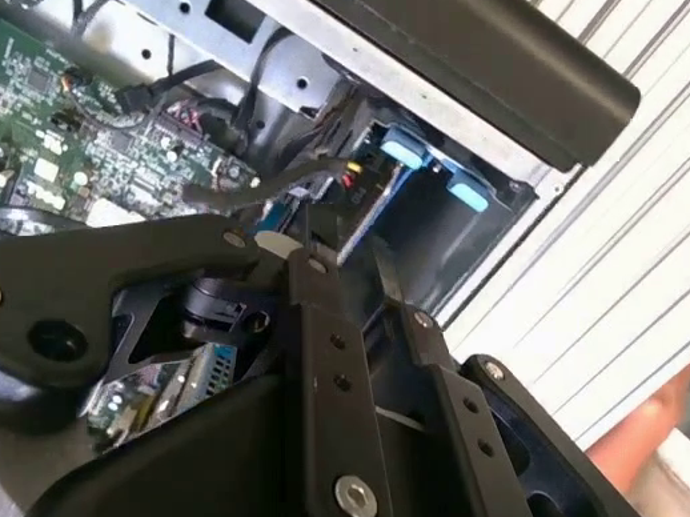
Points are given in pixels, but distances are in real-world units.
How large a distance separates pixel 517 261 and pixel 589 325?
88 mm

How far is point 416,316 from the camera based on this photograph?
12.2cm

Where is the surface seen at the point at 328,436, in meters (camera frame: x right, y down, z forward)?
(-0.002, 0.024, 0.070)

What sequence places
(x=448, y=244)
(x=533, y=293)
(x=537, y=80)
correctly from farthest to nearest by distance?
(x=533, y=293)
(x=448, y=244)
(x=537, y=80)

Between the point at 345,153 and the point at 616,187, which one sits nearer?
the point at 345,153

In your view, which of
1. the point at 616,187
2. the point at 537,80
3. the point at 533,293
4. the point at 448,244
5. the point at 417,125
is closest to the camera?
the point at 537,80

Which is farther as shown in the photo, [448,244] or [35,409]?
[448,244]

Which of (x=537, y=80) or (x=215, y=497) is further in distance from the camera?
(x=537, y=80)

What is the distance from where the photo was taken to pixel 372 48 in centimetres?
17.5

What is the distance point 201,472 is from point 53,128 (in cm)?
33.2

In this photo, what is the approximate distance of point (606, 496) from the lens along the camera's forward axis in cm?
9.0

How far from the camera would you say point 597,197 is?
38.2 cm

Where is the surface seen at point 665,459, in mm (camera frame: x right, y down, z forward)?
(368, 231, 615)

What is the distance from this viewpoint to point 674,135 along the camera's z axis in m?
0.36

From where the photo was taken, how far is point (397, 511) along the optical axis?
0.07 m

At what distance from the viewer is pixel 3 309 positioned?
0.211 feet

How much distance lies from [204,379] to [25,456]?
9.17 inches

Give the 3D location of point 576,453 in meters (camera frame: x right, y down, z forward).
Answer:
(0.042, 0.036, 0.098)

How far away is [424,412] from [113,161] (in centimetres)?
31.0

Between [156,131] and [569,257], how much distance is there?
1.012ft

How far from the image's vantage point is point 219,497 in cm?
6.3

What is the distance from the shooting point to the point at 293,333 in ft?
0.30

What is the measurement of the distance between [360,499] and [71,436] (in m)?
0.04
